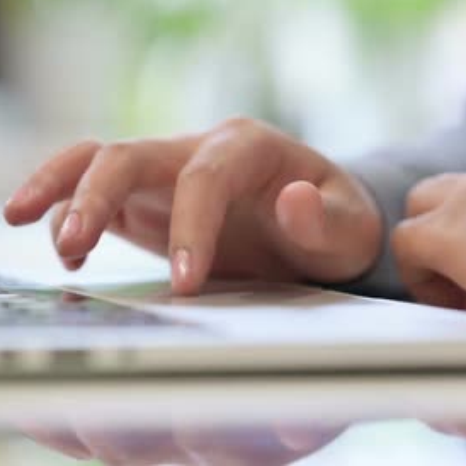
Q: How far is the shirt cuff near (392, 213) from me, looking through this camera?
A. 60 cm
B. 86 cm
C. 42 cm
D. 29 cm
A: B
